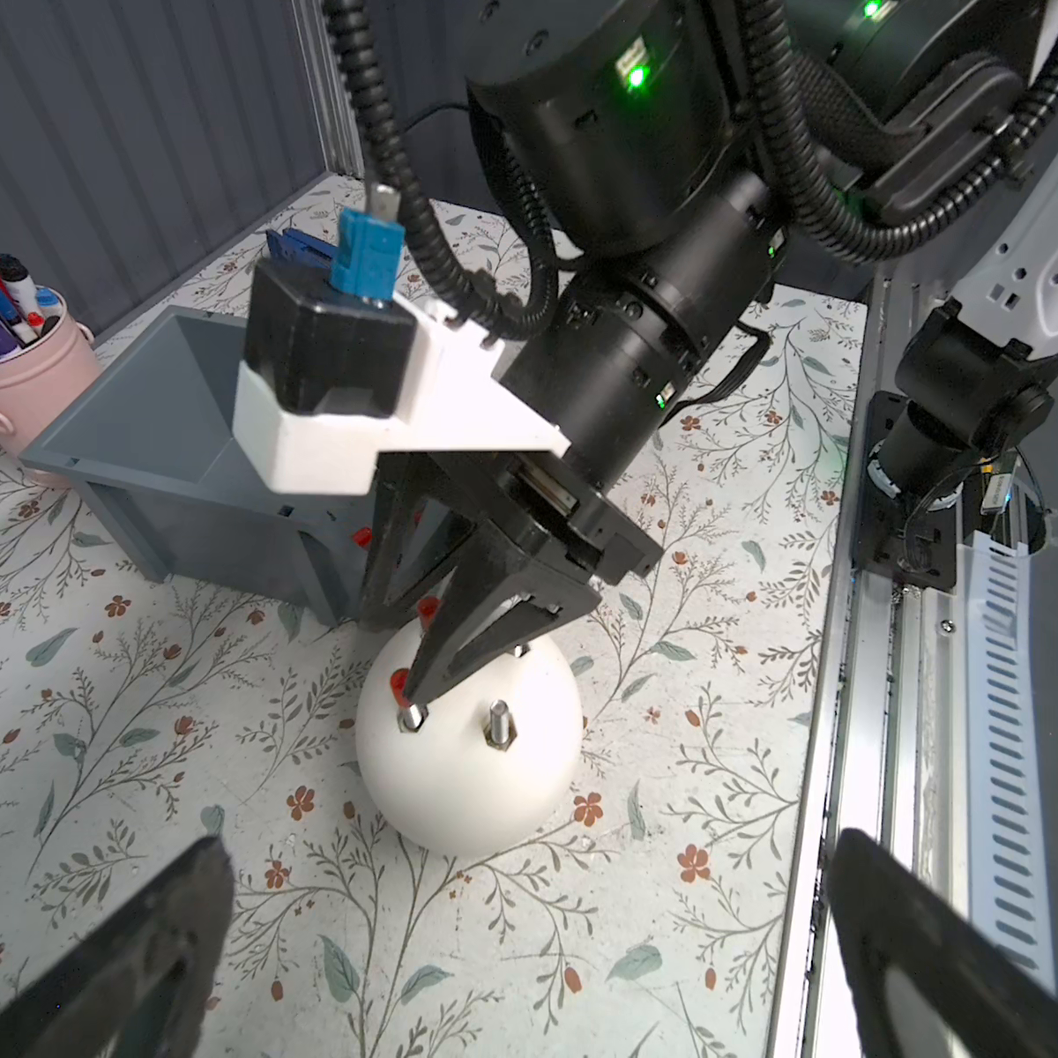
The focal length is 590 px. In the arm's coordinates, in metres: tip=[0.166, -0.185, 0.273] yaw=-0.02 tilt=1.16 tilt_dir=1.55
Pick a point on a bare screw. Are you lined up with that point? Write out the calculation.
Bare screw: pixel (499, 729)
Going straight down, the gripper lands at: (521, 992)
Error right in the picture ≈ -0.009 m
Error up in the picture ≈ 0.078 m
Picture right, in the arm's axes = (cos(yaw), sin(yaw)) = (cos(-0.02), sin(-0.02)) = (1.000, -0.020)
Picture up, in the arm's axes = (-sin(yaw), cos(yaw)) = (0.020, 1.000)
Move = error right × picture right + error up × picture up = -0.009 × (1.000, -0.020) + 0.078 × (0.020, 1.000) = (-0.007, 0.078) m
Target = tip + move = (0.166, -0.185) + (-0.007, 0.078) = (0.159, -0.107) m
Length of the move = √((-0.007)² + 0.078²) = 0.078 m
Lined up (within 0.02 m)? 0.078 ≥ 0.02, so no
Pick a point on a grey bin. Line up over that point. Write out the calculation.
Grey bin: pixel (141, 443)
Going straight down, the gripper lands at: (521, 992)
Error right in the picture ≈ -0.271 m
Error up in the picture ≈ 0.292 m
Picture right, in the arm's axes = (cos(yaw), sin(yaw)) = (cos(-0.02), sin(-0.02)) = (1.000, -0.020)
Picture up, in the arm's axes = (-sin(yaw), cos(yaw)) = (0.020, 1.000)
Move = error right × picture right + error up × picture up = -0.271 × (1.000, -0.020) + 0.292 × (0.020, 1.000) = (-0.265, 0.297) m
Target = tip + move = (0.166, -0.185) + (-0.265, 0.297) = (-0.099, 0.112) m
Length of the move = √((-0.265)² + 0.297²) = 0.398 m
Lined up to begin with (within 0.02 m)? 0.398 ≥ 0.02, so no
